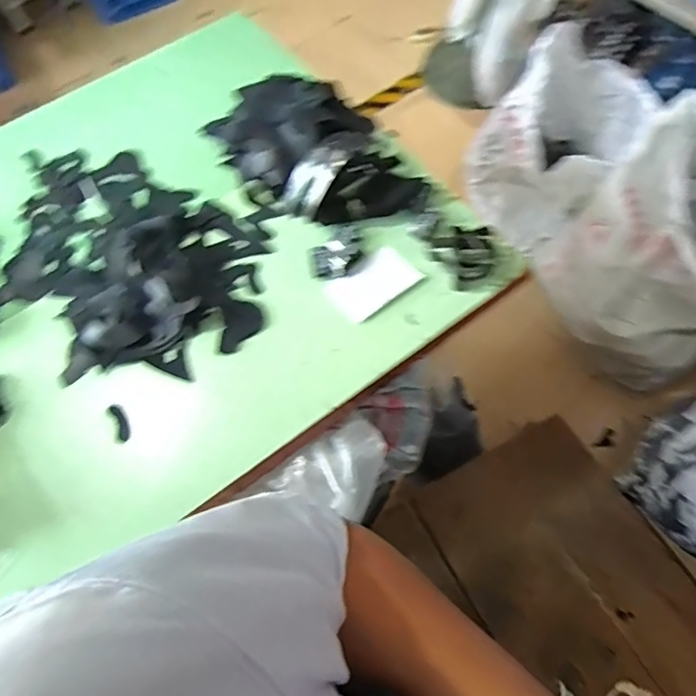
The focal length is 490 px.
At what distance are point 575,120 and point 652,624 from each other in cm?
148.7

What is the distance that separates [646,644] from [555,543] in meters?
0.296

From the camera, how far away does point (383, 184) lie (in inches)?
41.28

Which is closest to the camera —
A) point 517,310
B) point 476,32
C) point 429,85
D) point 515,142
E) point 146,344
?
point 146,344

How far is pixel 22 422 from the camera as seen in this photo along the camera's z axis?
819mm

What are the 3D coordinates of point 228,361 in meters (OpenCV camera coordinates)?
(-0.214, 0.025, 0.882)

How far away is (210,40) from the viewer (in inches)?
46.98

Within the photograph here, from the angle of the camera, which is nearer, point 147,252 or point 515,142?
point 147,252

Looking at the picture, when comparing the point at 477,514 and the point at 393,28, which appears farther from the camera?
the point at 393,28

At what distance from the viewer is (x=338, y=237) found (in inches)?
37.65

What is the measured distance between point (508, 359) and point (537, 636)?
0.845 m

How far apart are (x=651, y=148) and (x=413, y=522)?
1.190 meters

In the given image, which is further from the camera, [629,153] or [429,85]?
[429,85]

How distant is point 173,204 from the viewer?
1034mm

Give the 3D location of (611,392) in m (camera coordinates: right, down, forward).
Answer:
(0.839, 0.141, 1.560)

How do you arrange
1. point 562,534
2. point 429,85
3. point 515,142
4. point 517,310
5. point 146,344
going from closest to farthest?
point 146,344
point 562,534
point 515,142
point 517,310
point 429,85

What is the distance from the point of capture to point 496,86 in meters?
1.958

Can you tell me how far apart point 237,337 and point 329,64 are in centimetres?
220.1

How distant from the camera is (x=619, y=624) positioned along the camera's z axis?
1.236 meters

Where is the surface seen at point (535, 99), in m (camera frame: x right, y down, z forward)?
(0.532, -0.707, 1.394)

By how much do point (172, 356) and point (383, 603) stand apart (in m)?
0.681

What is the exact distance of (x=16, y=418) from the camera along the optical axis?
0.822 metres

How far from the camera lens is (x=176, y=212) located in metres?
1.011
